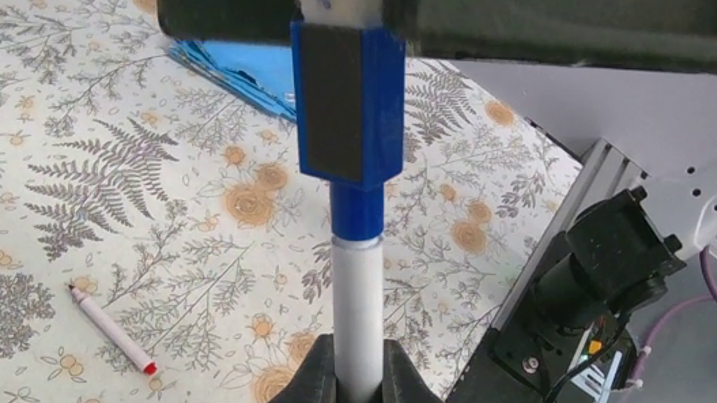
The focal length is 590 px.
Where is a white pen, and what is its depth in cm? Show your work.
Pixel: (99, 317)
Edges: (69, 287), (154, 372)
Apparent span = √((154 - 69)² + (372 - 287)²) = 120 px
Real span ≈ 8.7 cm
Distance = focal length · real span / apparent span = 590 · 8.7 / 120 = 42.8 cm
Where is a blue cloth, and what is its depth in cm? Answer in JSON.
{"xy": [248, 68], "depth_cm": 57.7}
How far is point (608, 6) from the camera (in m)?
0.070
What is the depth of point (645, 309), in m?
0.630
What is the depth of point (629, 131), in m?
0.758
